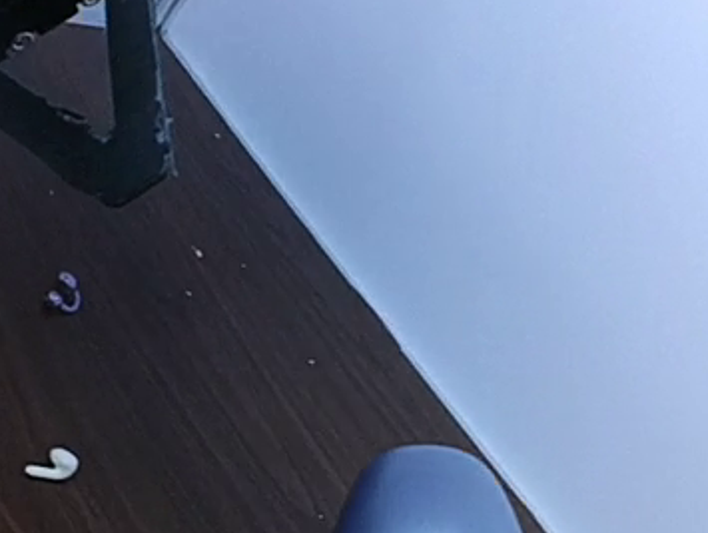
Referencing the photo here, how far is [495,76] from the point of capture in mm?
645

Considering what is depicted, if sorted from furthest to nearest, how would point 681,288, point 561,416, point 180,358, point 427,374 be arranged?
point 427,374, point 561,416, point 681,288, point 180,358

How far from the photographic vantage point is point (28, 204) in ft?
1.63

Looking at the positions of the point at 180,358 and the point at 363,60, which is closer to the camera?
the point at 180,358

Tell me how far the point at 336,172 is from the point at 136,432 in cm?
40.9

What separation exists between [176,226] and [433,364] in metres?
0.30

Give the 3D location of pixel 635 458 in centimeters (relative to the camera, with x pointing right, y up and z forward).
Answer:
(27.3, -18.6, 60.2)

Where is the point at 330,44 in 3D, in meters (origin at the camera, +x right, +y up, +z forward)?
(-0.029, 0.250, 0.739)

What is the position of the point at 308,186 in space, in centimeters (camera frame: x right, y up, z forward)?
(-5.3, 9.1, 77.1)

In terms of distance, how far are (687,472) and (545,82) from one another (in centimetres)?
40.2

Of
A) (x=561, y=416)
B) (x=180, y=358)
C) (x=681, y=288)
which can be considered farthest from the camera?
(x=561, y=416)

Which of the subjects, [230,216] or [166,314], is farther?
[230,216]

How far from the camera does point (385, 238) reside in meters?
0.72

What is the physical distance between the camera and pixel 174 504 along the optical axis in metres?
0.40

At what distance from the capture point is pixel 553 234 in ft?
2.06

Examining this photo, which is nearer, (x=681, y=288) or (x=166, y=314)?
(x=166, y=314)

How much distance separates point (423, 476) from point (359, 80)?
684 millimetres

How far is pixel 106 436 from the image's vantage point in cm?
40.5

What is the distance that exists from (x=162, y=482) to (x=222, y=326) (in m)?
0.17

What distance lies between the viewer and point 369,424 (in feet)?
1.90

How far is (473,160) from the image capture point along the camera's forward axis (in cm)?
66.5

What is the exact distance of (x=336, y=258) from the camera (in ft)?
2.49

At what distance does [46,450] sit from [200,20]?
0.64 m
